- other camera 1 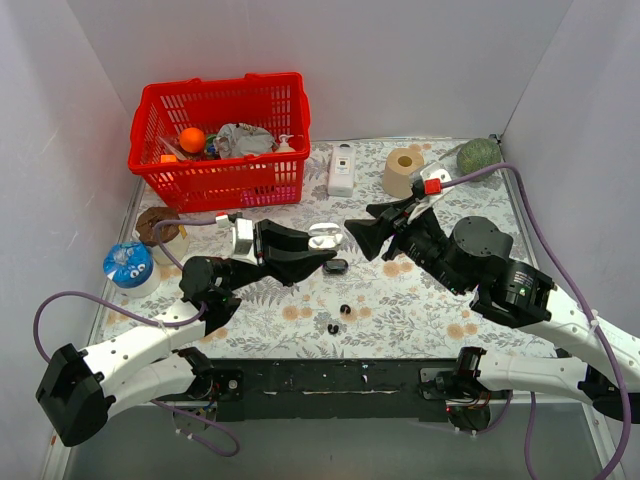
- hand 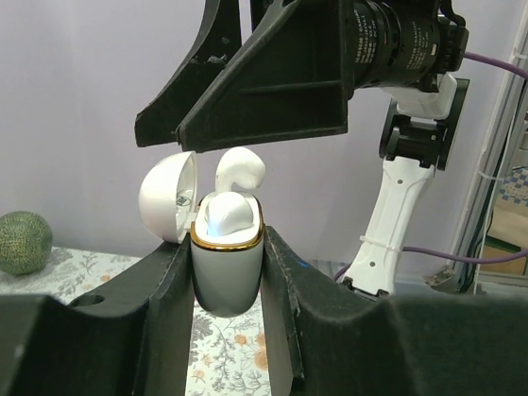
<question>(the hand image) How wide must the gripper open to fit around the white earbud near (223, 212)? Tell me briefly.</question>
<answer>My estimate is 0.6 inches.</answer>
